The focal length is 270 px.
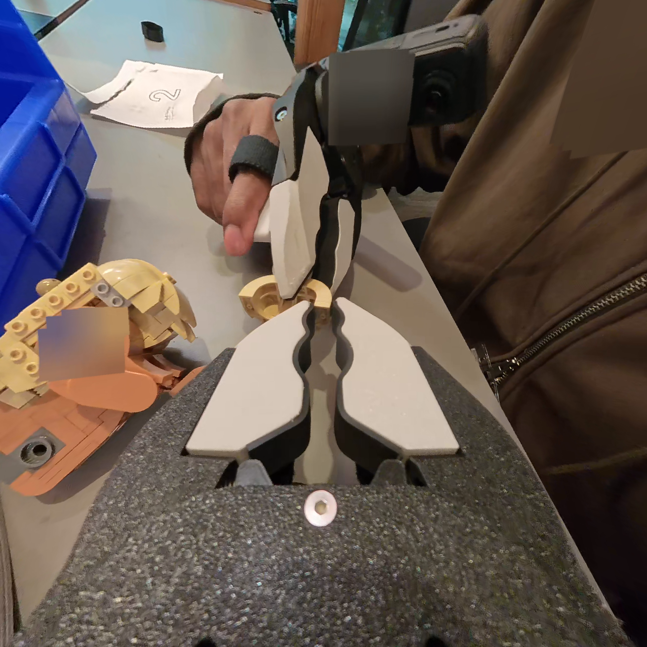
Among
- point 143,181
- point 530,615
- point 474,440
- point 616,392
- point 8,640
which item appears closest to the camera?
point 530,615

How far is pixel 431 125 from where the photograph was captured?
17.6cm

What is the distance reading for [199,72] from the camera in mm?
400

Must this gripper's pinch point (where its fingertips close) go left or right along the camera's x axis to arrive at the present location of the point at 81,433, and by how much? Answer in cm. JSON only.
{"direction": "left", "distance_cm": 11.0}

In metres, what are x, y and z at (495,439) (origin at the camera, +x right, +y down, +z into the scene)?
(0.041, 0.028, 0.065)

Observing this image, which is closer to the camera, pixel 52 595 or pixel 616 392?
pixel 52 595

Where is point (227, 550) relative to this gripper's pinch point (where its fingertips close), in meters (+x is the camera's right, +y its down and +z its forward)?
(-0.015, 0.047, -0.100)

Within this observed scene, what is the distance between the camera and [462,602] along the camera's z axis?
3.9 centimetres

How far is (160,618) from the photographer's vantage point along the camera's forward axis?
38 mm

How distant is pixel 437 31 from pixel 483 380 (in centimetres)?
22.3

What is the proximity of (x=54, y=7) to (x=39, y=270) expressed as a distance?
43.80 inches

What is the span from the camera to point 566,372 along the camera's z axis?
0.191 metres

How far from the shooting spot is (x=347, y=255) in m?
0.184

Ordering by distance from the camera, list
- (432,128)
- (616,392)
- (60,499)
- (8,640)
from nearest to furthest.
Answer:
(8,640)
(60,499)
(616,392)
(432,128)

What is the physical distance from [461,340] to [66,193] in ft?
1.030

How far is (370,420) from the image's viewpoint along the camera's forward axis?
0.230 ft

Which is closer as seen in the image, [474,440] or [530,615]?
[530,615]

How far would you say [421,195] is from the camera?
1396 mm

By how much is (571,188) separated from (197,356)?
0.946 ft

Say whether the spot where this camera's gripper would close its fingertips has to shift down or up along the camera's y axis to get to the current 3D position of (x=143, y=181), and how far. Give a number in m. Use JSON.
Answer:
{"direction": "up", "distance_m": 0.132}

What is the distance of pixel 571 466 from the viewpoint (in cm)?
19.2

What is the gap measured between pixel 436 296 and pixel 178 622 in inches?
10.39

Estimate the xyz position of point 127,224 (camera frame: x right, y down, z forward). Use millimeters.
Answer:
(-169, -86, 235)

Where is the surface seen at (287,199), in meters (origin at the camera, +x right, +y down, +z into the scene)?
(-0.017, -0.060, 0.131)

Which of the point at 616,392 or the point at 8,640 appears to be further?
the point at 616,392

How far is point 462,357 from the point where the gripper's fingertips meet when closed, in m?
0.144
